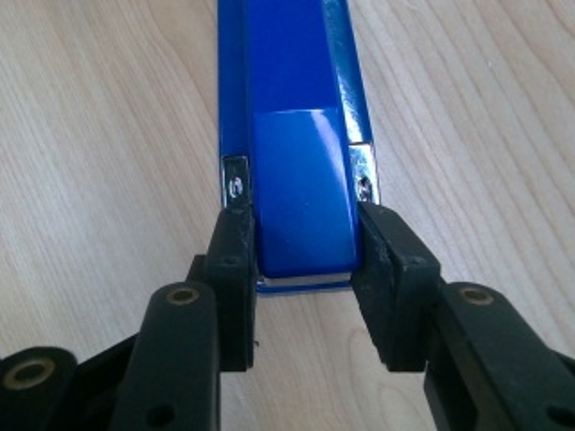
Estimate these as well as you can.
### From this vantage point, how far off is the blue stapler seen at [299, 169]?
9.8cm.

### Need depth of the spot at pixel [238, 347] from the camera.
7.6cm.

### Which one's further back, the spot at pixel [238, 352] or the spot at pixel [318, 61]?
The spot at pixel [318, 61].

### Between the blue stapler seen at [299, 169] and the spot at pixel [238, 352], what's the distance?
4.6cm.

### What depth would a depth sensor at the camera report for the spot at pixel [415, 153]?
15.0cm.

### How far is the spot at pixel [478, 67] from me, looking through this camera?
15.3cm.

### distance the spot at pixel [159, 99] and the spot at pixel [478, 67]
12.7cm.

